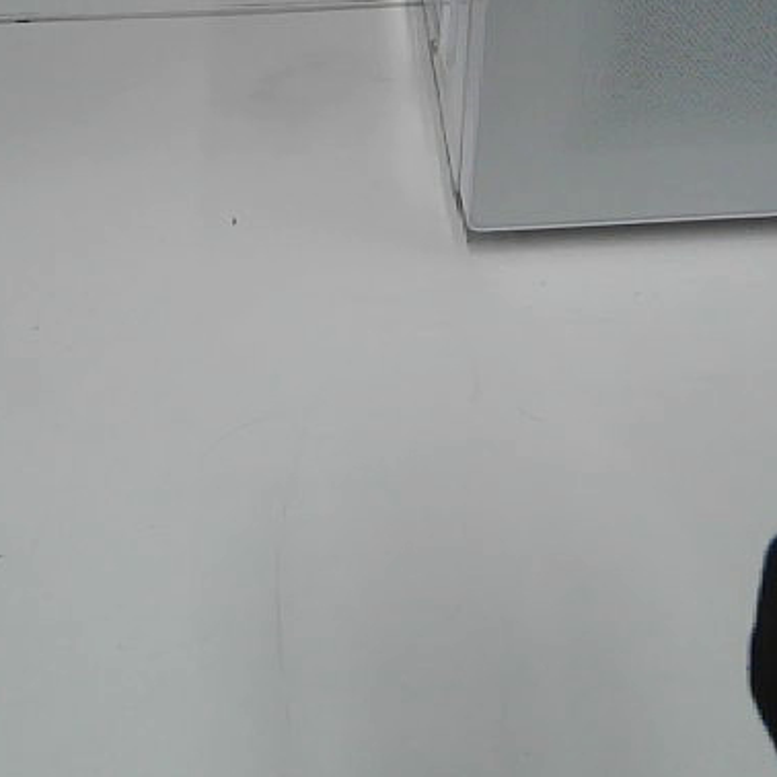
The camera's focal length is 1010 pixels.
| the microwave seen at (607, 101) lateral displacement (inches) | right 5 |
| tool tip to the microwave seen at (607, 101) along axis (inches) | 15 |
